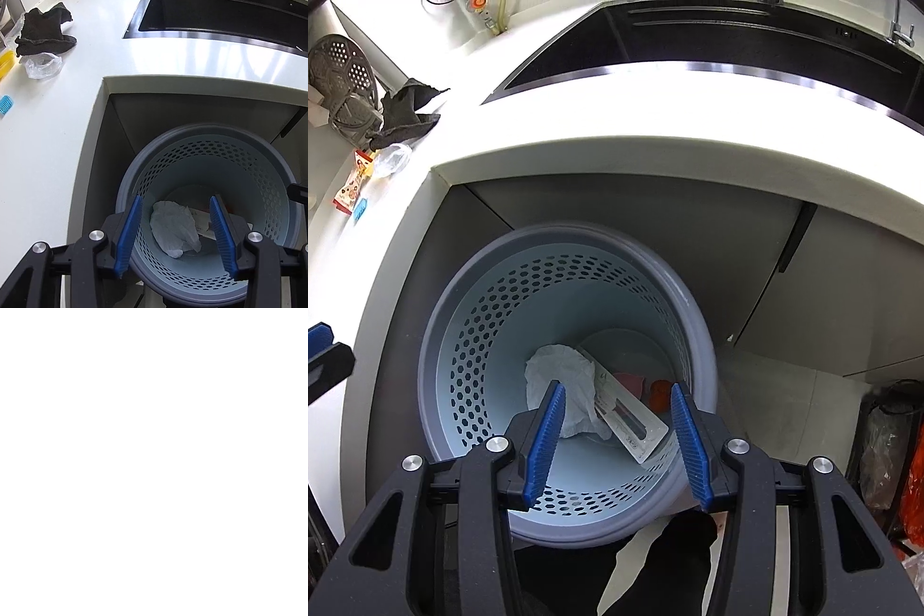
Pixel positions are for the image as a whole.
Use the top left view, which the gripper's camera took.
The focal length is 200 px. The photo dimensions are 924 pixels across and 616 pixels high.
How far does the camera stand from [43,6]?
0.410 metres

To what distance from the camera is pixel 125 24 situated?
31.3cm

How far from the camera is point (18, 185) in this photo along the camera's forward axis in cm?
20.1

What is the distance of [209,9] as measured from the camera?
1.662ft

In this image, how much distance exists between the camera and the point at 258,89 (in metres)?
0.239

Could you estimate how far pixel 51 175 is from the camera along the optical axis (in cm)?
20.2

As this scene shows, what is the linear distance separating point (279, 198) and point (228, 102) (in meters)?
0.183

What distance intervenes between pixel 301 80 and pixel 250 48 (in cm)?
9.9

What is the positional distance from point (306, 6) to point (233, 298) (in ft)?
2.750

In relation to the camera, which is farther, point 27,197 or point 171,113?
point 171,113

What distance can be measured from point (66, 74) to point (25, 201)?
7.56 inches

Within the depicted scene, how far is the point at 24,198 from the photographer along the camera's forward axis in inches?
7.61

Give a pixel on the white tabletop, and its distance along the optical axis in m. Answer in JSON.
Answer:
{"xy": [15, 159], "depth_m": 0.216}

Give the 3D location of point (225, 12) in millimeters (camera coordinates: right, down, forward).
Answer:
(225, -476, 501)

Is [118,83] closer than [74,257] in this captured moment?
No

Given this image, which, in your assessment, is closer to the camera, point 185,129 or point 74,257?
point 74,257

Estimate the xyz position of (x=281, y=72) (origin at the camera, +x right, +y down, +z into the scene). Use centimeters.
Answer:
(19.0, -12.3, 23.3)

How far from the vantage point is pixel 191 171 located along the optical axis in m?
0.418
